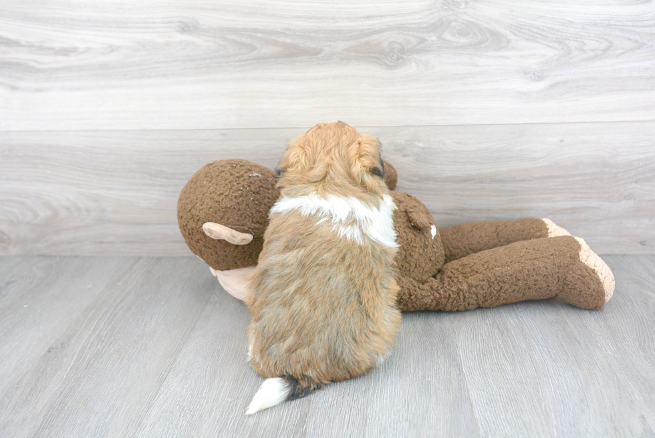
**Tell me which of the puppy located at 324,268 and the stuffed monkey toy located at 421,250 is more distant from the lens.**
the stuffed monkey toy

